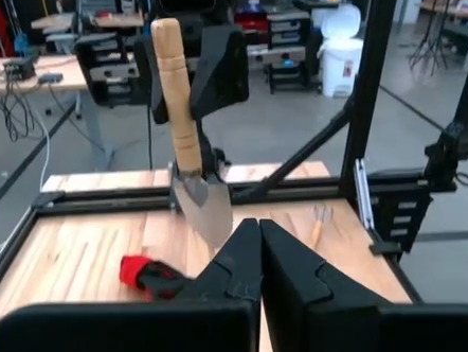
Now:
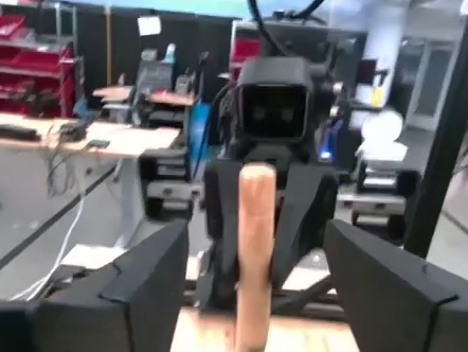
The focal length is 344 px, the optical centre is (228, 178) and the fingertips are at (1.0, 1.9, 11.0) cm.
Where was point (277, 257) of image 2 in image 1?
[194, 99]
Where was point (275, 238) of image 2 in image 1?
[191, 84]
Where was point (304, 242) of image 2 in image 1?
[223, 94]
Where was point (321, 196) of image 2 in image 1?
[231, 52]
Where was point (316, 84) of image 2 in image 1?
out of view
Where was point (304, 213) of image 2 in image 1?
[216, 63]
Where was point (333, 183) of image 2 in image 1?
[240, 41]
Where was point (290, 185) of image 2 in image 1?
[203, 45]
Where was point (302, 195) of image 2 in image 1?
[214, 51]
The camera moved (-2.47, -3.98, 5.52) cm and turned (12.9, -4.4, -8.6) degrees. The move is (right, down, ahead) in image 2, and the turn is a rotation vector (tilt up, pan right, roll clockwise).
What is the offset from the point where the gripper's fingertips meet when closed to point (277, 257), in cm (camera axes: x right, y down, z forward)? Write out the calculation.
In image 1: (194, 99)
Lens distortion: small
Without the rotation = (194, 99) rotated by (-12.9, 4.4, 8.6) degrees = (227, 176)
Disparity in y = 176 - 257 = -81 px
Pixels from centre = 176 - 178 = -2 px
Depth = (focal length * move down - pixels from centre * move ahead) / disparity = (344 * (-3.98) - (-2) * 5.52) / (-81) = (-1369.12 - (-11.04)) / (-81) = -1358.08 / (-81) = 16.8 cm
Right of the camera = (x - centre x) * depth / focal length = (277 - 228) * 16.8 / 344 = 2.4 cm
Down from the camera = (y - centre y) * depth / focal length = (257 - 178) * 16.8 / 344 = 3.9 cm
From the fingertips = (right, down, depth) - fingertips = (2.4, 3.9, 16.8) - (1.0, 1.9, 11.0) = (1.4, 2.0, 5.8) cm
Between the fingers? no
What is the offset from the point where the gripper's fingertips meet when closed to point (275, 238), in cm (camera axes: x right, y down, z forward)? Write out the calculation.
In image 1: (191, 84)
Lens distortion: small
Without the rotation = (191, 84) rotated by (-12.9, 4.4, 8.6) degrees = (227, 161)
Disparity in y = 161 - 238 = -77 px
Pixels from centre = 161 - 178 = -17 px
Depth = (focal length * move down - pixels from centre * move ahead) / disparity = (344 * (-3.98) - (-17) * 5.52) / (-77) = (-1369.12 - (-93.84)) / (-77) = -1275.28 / (-77) = 16.6 cm
Right of the camera = (x - centre x) * depth / focal length = (275 - 228) * 16.6 / 344 = 2.3 cm
Down from the camera = (y - centre y) * depth / focal length = (238 - 178) * 16.6 / 344 = 2.9 cm
From the fingertips = (right, down, depth) - fingertips = (2.3, 2.9, 16.6) - (1.0, 1.9, 11.0) = (1.3, 1.0, 5.6) cm
Between the fingers? no
